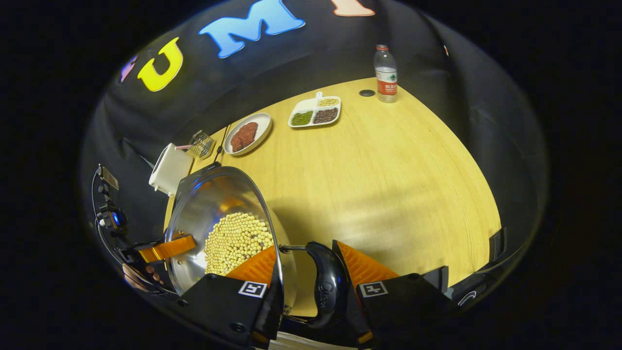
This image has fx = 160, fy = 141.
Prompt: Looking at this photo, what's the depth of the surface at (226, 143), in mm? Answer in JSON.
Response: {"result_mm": 509}

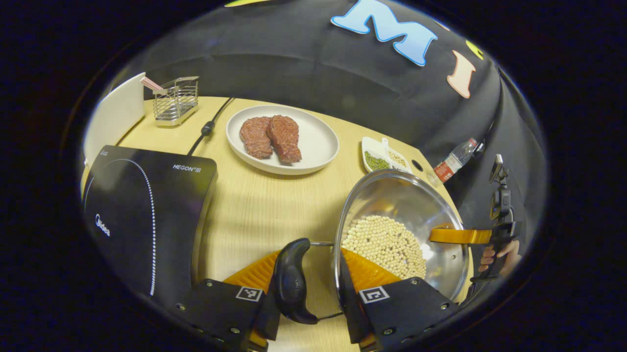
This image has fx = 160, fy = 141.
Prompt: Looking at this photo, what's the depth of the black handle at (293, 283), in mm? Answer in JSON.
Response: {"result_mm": 84}

